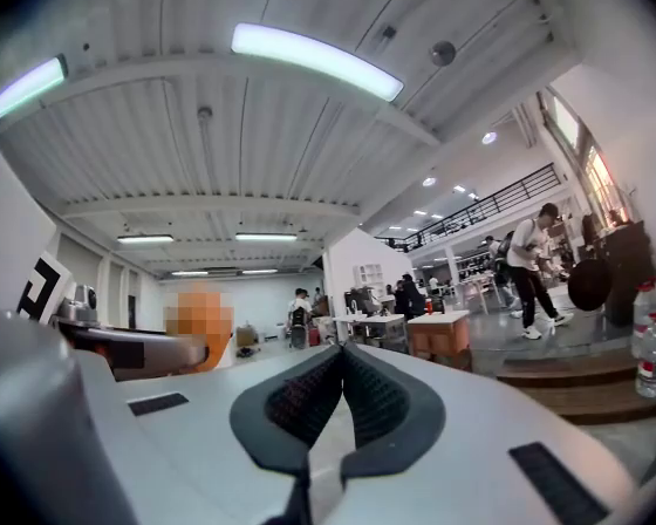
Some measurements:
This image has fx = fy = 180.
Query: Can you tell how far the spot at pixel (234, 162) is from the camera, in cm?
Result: 192.3 cm.
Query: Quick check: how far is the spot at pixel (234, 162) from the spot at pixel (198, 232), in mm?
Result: Just about 2382 mm.
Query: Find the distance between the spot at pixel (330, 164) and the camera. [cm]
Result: Maybe 225.5 cm.
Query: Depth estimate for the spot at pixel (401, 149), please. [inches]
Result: About 80.6 in.
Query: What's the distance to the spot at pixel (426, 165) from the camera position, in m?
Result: Somewhere near 2.055 m.
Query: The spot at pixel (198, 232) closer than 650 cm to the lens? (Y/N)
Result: Y
